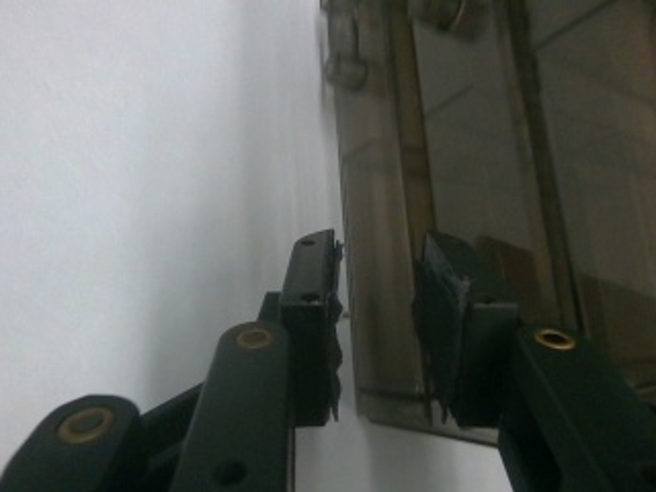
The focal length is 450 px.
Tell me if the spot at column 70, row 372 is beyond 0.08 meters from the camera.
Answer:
Yep.
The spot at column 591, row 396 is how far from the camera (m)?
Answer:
~0.06 meters.
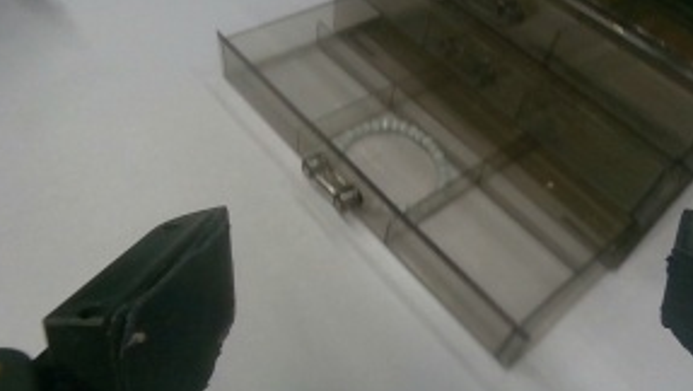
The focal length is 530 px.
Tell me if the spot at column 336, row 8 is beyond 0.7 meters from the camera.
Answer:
Nope.
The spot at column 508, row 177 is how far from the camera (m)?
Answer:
~0.28 meters.
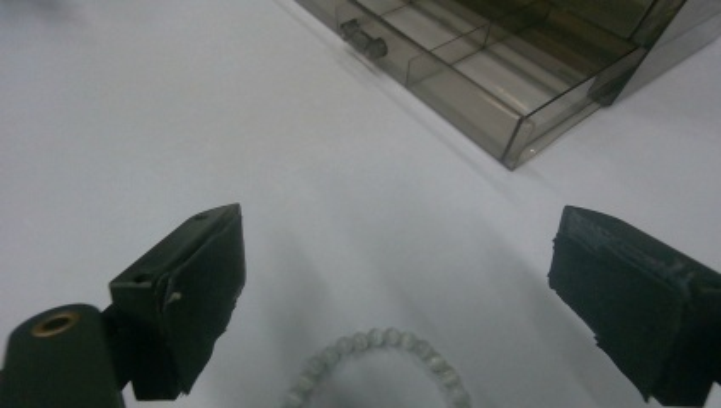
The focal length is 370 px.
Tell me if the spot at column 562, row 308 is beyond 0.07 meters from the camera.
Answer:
Yep.
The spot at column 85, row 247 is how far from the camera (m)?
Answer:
~0.15 meters.
